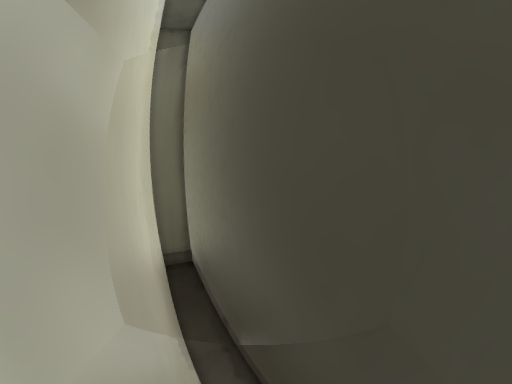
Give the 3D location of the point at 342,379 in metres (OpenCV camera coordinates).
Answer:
(0.130, 0.282, 0.174)

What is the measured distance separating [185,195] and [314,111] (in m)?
1.050

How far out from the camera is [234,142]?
41.4 cm

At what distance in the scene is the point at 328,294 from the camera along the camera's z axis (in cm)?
21.2

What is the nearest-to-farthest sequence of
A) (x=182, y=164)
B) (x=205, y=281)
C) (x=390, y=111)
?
(x=390, y=111)
(x=205, y=281)
(x=182, y=164)

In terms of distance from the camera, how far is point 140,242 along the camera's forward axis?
20.4cm

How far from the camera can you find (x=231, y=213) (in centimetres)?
47.1

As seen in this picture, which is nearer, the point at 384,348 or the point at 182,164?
the point at 384,348

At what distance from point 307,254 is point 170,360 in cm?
21.5

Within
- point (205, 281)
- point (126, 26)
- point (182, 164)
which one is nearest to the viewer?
point (126, 26)

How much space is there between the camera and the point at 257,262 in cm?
37.6

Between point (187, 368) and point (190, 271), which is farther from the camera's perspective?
point (190, 271)

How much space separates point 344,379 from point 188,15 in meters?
1.424

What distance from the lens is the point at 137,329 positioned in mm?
81

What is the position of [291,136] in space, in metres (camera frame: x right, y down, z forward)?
(0.047, -0.074, 0.250)

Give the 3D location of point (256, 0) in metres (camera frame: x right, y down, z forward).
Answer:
(0.001, -0.399, 0.267)

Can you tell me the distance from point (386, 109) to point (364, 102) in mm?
25

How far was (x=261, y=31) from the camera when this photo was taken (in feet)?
0.893

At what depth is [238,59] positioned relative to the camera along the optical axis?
36.1 cm

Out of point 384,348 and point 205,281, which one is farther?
point 205,281

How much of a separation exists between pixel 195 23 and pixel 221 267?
4.055 feet

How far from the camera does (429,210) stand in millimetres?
109

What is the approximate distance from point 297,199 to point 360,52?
19.3 centimetres
